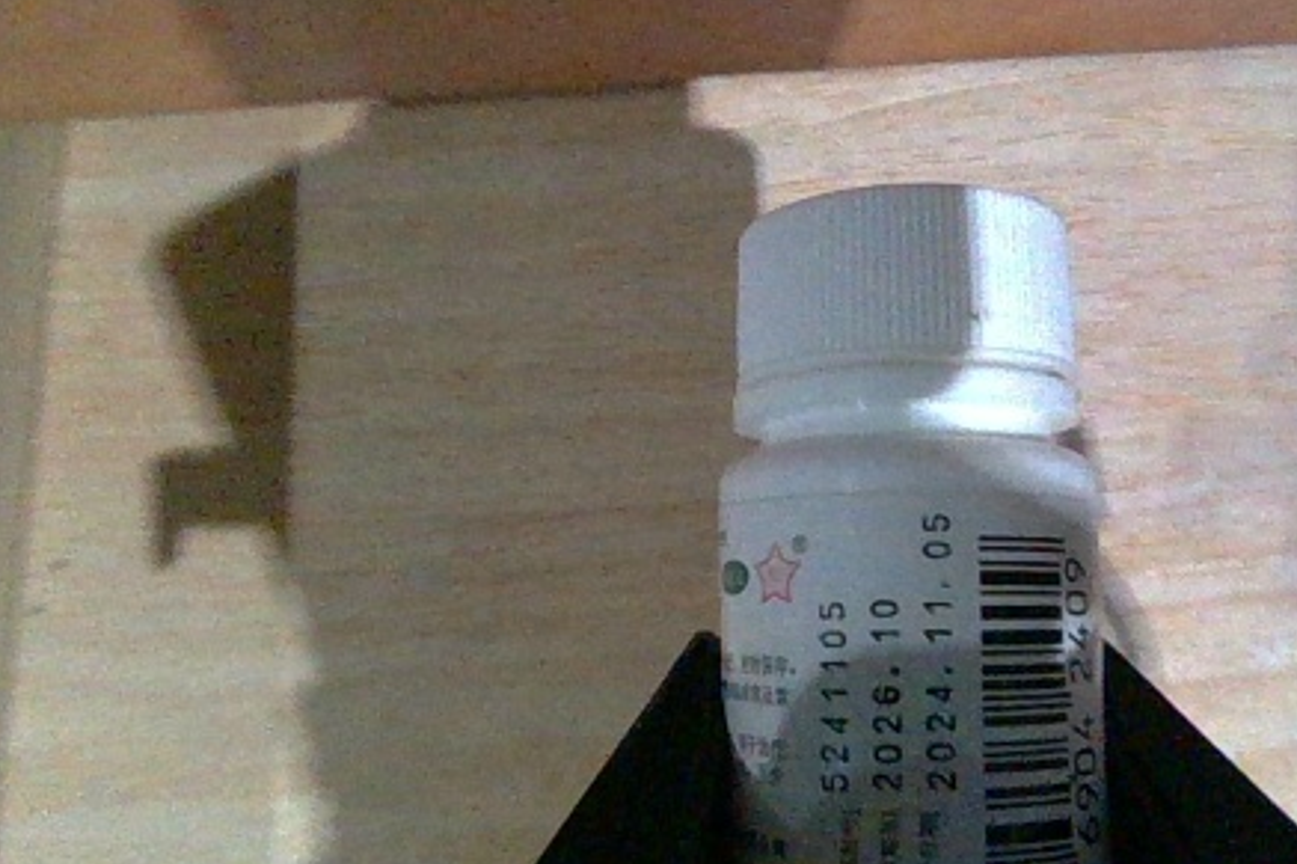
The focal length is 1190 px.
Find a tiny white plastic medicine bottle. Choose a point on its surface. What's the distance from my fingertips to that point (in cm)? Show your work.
Where the fingertips would meet: pixel (888, 683), depth ≈ 10.0 cm
Tiny white plastic medicine bottle: pixel (909, 515), depth ≈ 8.2 cm
Forward = object depth − fingertip depth = 8.2 − 10.0 = -1.8 cm
Right of the fingertips ≈ 0.0 cm
Down from the fingertips ≈ -1.6 cm
Total distance = √(forward² + right² + down²) = √((-1.8)² + 0.0² + (-1.6)²) = 2.4 cm
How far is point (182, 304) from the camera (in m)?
0.220
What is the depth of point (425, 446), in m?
0.214
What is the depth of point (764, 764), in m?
0.083
